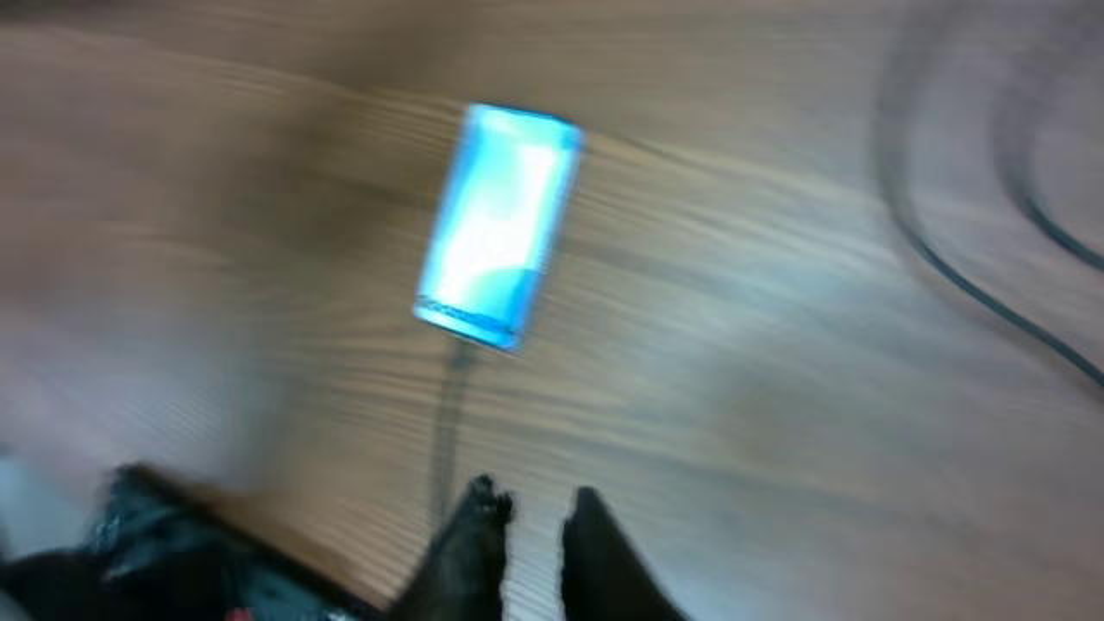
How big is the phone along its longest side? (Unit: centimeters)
about 15.6 cm
